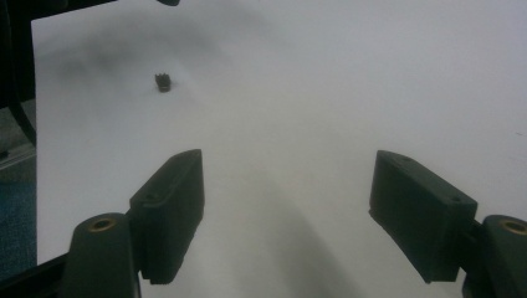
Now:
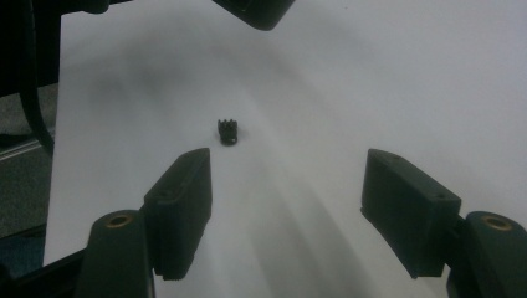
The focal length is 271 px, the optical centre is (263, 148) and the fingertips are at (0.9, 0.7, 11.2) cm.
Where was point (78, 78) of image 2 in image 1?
[50, 71]
